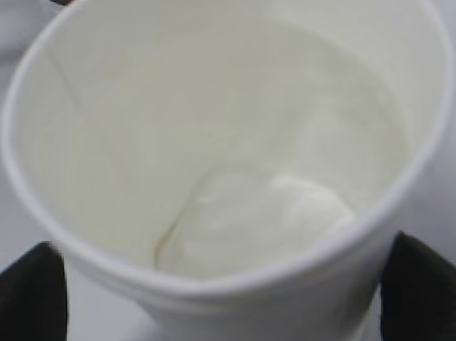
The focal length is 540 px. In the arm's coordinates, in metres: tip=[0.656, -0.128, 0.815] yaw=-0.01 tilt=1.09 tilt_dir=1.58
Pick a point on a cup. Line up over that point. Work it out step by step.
Cup: pixel (237, 177)
Where the gripper would land: (227, 332)
Offset right in the image ≈ 0.005 m
Offset up in the image ≈ 0.039 m
Image right, in the arm's axes = (cos(yaw), sin(yaw)) = (cos(-0.01), sin(-0.01)) = (1.000, -0.010)
Image up, in the arm's axes = (-sin(yaw), cos(yaw)) = (0.010, 1.000)
Move = offset right × image right + offset up × image up = 0.005 × (1.000, -0.010) + 0.039 × (0.010, 1.000) = (0.005, 0.039) m
Goal = tip + move = (0.656, -0.128) + (0.005, 0.039) = (0.661, -0.089) m
Length of the move = √(0.005² + 0.039²) = 0.039 m
Lined up already (within 0.02 m)? 0.039 ≥ 0.02, so no
